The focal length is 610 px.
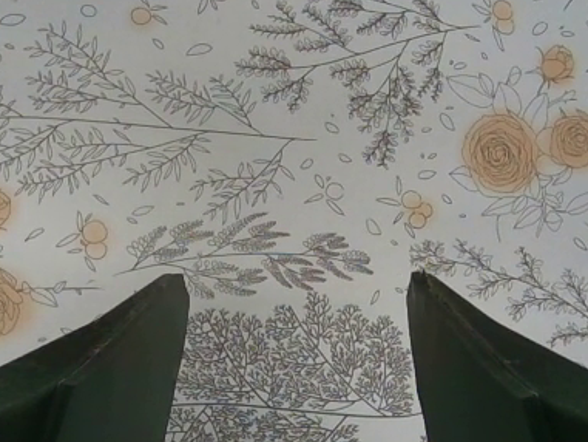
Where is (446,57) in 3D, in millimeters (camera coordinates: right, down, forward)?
(74, -79, 289)

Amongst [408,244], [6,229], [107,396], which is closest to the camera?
[107,396]

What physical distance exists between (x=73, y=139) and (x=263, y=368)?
0.128 meters

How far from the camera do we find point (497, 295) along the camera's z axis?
28.6cm

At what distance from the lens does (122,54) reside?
0.265 meters

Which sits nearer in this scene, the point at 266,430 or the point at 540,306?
the point at 266,430

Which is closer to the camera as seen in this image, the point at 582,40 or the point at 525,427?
the point at 525,427

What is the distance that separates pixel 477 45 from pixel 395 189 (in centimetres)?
8.3

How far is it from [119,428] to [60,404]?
24 mm

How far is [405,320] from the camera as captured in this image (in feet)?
0.911

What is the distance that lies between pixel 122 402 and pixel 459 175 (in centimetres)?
22.2

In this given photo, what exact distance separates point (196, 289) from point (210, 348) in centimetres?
2.6

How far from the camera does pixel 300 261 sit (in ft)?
0.892

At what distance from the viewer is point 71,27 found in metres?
0.262

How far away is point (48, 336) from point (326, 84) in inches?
6.42

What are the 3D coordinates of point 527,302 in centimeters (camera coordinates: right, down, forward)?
(11.1, 3.9, 28.8)

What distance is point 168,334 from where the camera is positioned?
13.0 centimetres

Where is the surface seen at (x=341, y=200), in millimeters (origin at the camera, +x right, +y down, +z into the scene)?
(22, -10, 277)

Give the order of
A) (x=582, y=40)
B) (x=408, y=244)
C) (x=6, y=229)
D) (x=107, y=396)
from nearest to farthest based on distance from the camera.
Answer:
(x=107, y=396)
(x=6, y=229)
(x=408, y=244)
(x=582, y=40)

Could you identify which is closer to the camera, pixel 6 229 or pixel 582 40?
pixel 6 229

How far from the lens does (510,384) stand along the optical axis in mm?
81

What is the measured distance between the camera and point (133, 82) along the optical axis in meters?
0.265

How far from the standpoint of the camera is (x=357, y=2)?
0.284 metres
